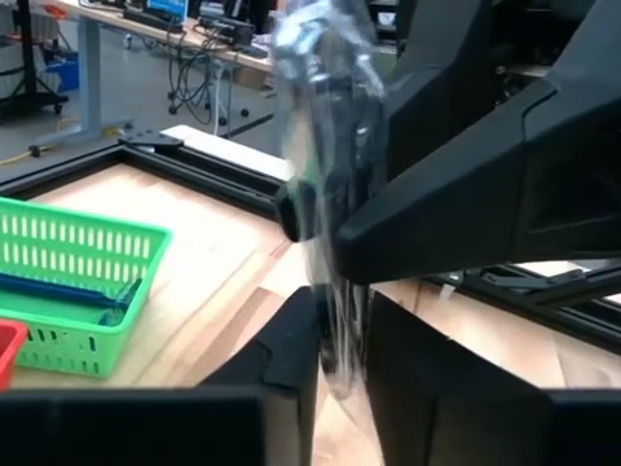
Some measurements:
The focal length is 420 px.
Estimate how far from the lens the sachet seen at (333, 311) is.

Estimated at 0.086 m.

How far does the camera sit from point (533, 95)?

The camera is 0.078 m from point (533, 95).

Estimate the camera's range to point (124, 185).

Depth: 0.473 m.

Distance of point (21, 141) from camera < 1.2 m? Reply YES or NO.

NO.

